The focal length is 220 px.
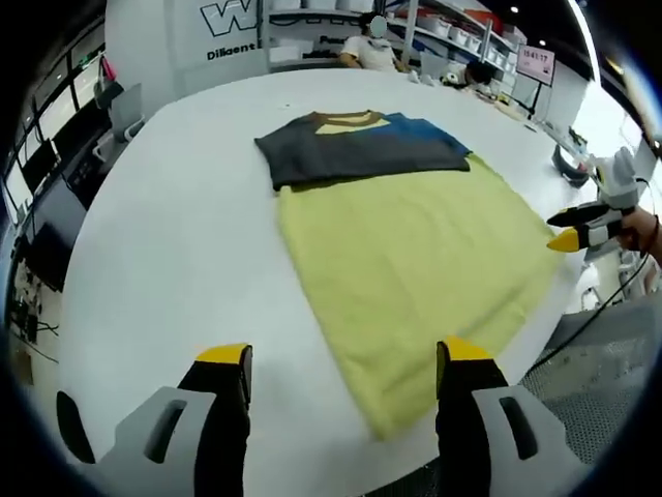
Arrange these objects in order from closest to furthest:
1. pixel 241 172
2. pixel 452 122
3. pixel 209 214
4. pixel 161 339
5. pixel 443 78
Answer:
pixel 161 339
pixel 209 214
pixel 241 172
pixel 452 122
pixel 443 78

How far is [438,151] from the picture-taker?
0.303 metres

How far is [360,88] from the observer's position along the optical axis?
53.6 centimetres

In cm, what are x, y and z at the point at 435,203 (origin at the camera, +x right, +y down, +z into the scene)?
(11.5, -5.2, 23.1)

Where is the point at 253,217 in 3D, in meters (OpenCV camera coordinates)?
(-0.082, -0.030, 0.207)

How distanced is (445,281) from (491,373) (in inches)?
4.61

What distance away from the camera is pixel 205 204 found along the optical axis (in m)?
0.218

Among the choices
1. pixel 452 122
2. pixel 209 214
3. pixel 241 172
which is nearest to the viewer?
pixel 209 214

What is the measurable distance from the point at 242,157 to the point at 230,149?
45 mm

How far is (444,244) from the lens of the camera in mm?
197

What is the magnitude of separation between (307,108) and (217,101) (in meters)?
0.340

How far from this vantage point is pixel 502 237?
208 mm

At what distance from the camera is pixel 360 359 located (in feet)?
0.446

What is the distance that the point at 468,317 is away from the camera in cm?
15.4

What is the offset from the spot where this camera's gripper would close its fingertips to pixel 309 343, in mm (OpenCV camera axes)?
(-16, 16, 19)

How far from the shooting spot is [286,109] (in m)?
0.394

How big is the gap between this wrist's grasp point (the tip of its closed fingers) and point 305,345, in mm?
31

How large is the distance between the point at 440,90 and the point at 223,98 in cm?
88.8

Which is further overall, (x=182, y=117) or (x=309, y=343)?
(x=182, y=117)

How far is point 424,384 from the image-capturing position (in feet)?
0.407

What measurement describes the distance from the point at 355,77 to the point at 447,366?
936 mm

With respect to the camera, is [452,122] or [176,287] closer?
[176,287]

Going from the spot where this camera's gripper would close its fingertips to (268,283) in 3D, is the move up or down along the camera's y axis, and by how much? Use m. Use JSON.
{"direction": "up", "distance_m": 0.023}

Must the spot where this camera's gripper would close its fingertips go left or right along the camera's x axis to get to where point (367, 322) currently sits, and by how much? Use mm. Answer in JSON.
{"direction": "right", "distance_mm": 25}

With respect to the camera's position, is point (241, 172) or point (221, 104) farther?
point (221, 104)

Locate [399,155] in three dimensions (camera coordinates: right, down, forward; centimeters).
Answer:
(8.9, -13.0, 28.0)

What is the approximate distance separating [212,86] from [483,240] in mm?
1177
